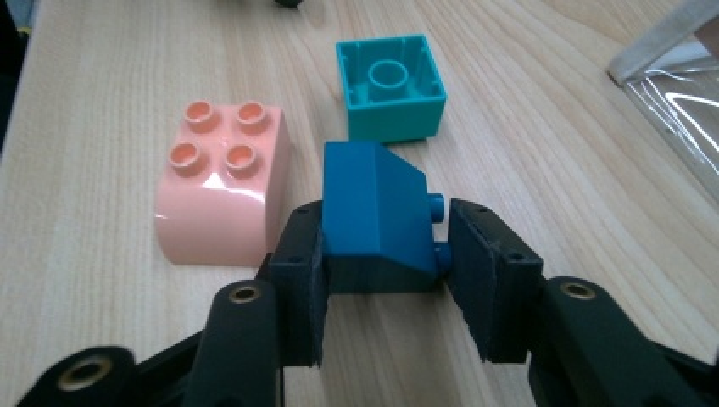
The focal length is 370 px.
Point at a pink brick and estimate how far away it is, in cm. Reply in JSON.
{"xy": [226, 180], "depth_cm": 10.3}
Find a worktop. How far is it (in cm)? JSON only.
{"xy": [528, 128], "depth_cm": 13.8}
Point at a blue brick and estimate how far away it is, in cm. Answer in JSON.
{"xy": [373, 214], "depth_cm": 8.0}
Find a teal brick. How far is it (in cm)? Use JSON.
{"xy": [390, 87], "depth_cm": 11.8}
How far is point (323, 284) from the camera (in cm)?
7.9
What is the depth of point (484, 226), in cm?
7.9
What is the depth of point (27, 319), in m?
0.10
